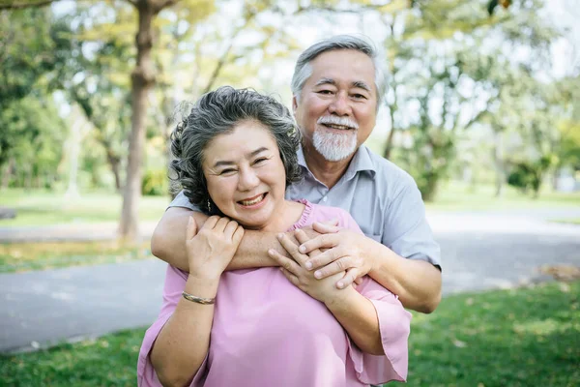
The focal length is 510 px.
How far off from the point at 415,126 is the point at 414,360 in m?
22.0

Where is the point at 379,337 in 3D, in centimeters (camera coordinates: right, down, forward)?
(32, 51, 179)

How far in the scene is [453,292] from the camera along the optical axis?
743 cm

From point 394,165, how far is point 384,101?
0.33 meters

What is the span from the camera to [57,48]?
18328mm

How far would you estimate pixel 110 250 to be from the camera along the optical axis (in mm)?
9820

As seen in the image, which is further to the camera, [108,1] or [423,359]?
[108,1]

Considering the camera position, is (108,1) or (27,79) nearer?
(108,1)

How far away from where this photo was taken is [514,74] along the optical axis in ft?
77.7

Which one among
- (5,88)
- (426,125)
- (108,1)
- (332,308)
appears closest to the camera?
(332,308)

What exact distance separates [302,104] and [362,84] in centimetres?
30

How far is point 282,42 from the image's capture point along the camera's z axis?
39.2 ft

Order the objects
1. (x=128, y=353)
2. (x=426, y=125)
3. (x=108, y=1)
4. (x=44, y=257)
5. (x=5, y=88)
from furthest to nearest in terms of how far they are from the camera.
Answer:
(x=426, y=125) > (x=5, y=88) > (x=108, y=1) > (x=44, y=257) > (x=128, y=353)

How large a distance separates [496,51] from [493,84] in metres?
1.54

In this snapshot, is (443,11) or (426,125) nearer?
(443,11)

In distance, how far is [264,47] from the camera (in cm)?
1232

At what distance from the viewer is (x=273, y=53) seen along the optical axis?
41.2 feet

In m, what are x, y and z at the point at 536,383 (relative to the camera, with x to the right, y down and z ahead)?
(2.07, 1.59, 4.26)

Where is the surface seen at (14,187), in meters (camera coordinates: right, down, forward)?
(-25.13, -0.57, 46.19)

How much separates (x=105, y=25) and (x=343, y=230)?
35.5 feet

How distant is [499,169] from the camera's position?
34.4 metres

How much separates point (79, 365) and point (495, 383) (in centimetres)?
359

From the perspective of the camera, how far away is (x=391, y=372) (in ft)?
6.19
